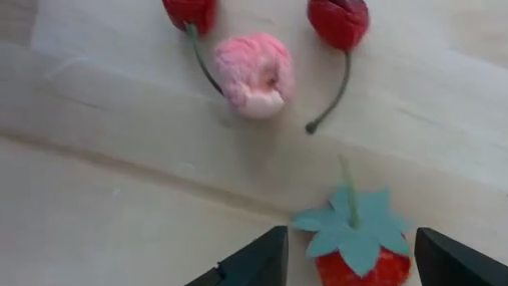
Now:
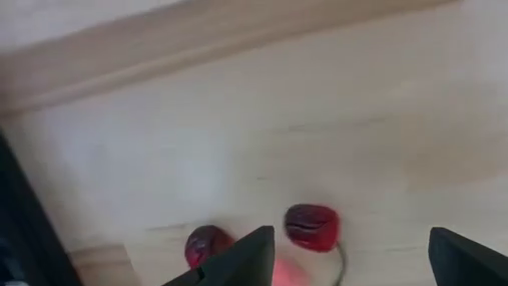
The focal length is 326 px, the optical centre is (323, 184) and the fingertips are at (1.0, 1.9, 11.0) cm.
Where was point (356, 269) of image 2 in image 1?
[344, 115]
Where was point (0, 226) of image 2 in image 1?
out of view
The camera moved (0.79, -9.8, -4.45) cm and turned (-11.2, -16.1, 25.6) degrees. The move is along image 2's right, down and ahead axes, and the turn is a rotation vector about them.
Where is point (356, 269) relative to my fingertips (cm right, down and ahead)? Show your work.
Match in image 1: (344, 115)
Lens distortion: small
Corrected for the turn = (344, 115) rotated by (11.2, 16.1, -25.6) degrees = (390, 17)
Disparity in y = 17 − 269 = -252 px
Pixels from centre = 17 − 184 = -167 px
Depth = (focal length × move down − pixels from centre × move ahead) / disparity = (326 × (-9.8) − (-167) × (-4.45)) / (-252) = (-3194.8 − 743.15) / (-252) = -3937.95 / (-252) = 15.6 cm
Right of the camera = (x − centre x) × depth / focal length = (356 − 323) × 15.6 / 326 = 1.6 cm
Down from the camera = (y − centre y) × depth / focal length = (269 − 184) × 15.6 / 326 = 4.1 cm
Offset = (right, down, depth) − fingertips = (1.6, 4.1, 15.6) − (1.0, 1.9, 11.0) = (0.6, 2.2, 4.6) cm
Between the fingers? no
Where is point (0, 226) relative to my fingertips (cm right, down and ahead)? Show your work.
Match in image 1: out of view, so can't triangulate
Depth by eye ≈ 14.7 cm
Right of the camera ≈ -14.8 cm
Down from the camera ≈ 1.9 cm
Offset = (right, down, depth) − fingertips = (-14.8, 1.9, 14.7) − (1.0, 1.9, 11.0) = (-15.8, 0.0, 3.7) cm
Between the fingers? no
